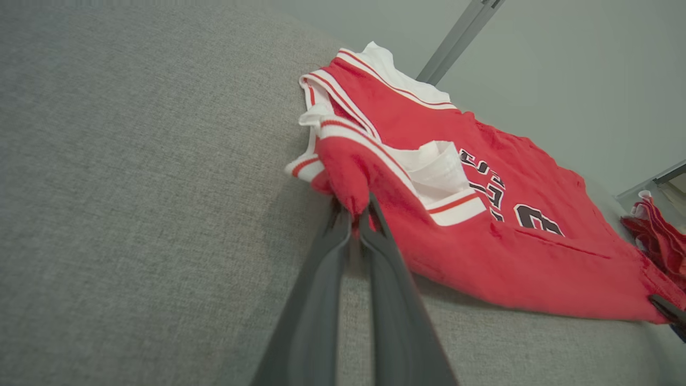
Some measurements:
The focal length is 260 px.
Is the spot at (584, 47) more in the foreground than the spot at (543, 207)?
No.
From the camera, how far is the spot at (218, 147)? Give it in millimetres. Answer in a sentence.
The spot at (218, 147) sits about 147 mm away.
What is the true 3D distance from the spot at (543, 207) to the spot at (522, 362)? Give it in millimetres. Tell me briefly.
~167 mm
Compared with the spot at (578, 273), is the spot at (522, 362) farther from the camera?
No.
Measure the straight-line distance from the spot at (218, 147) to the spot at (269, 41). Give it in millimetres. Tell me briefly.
About 140 mm, straight-line.
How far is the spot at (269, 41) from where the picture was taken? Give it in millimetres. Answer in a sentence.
Its depth is about 234 mm.
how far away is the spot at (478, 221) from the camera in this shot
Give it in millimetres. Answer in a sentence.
It's about 174 mm away.
